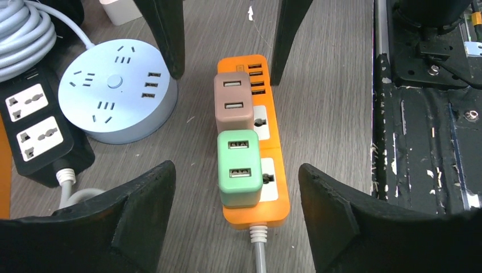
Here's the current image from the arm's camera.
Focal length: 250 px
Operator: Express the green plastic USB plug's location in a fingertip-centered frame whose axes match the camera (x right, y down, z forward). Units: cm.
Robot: (0.2, 0.3, -0.8)
